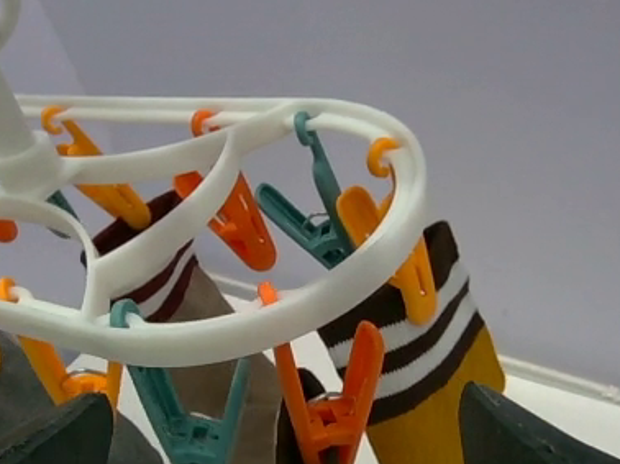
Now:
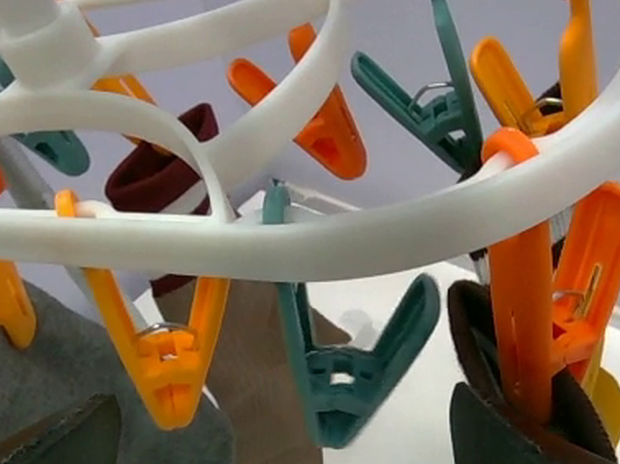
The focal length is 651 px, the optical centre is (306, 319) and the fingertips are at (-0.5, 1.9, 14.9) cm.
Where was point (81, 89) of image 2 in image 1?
[43, 198]
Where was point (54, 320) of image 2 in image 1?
[17, 362]
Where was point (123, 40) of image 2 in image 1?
[83, 161]
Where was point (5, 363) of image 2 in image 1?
out of view
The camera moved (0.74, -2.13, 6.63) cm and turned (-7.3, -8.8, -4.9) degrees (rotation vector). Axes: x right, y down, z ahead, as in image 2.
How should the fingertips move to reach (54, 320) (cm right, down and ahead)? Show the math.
In image 1: (17, 362)
Lens distortion: small
With the camera's turn undone = (17, 362) rotated by (7.3, 8.8, 4.9) degrees = (130, 259)
Shift in x = 130 - 54 = 76 px
Pixels from centre = 130 - 306 = -176 px
Depth = (focal length * move right - pixels from centre * move ahead) / shift = (651 * 0.74 - (-176) * 6.63) / 76 = (481.74 - (-1166.88)) / 76 = 1648.62 / 76 = 21.7 cm
Right of the camera = (x - centre x) * depth / focal length = (54 - 306) * 21.7 / 651 = -8.4 cm
Down from the camera = (y - centre y) * depth / focal length = (320 - 319) * 21.7 / 651 = 0.0 cm
Offset = (right, down, depth) - fingertips = (-8.4, 0.0, 21.7) - (-0.5, 1.9, 14.9) = (-7.9, -1.9, 6.8) cm
Between the fingers? no
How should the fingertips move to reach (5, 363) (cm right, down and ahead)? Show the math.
In image 1: out of view, so can't triangulate
Depth ≈ 21.1 cm
Right of the camera = (x - centre x) * depth / focal length = (5 - 306) * 21.1 / 651 = -9.8 cm
Down from the camera = (y - centre y) * depth / focal length = (363 - 319) * 21.1 / 651 = 1.4 cm
Offset = (right, down, depth) - fingertips = (-9.8, 1.4, 21.1) - (-0.5, 1.9, 14.9) = (-9.3, -0.5, 6.2) cm
Between the fingers? no
